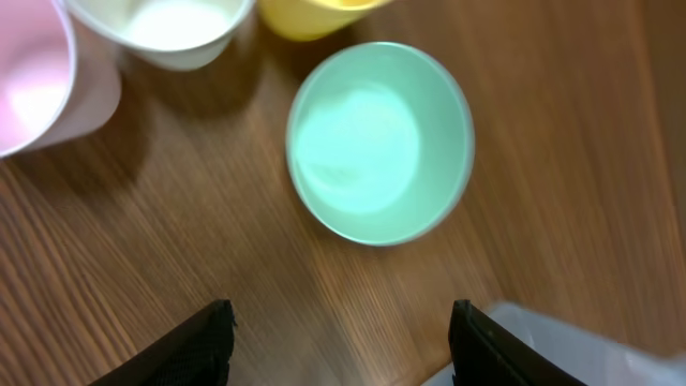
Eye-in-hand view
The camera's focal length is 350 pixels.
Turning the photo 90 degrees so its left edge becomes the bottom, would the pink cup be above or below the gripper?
Below.

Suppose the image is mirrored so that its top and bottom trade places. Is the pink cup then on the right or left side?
Left.

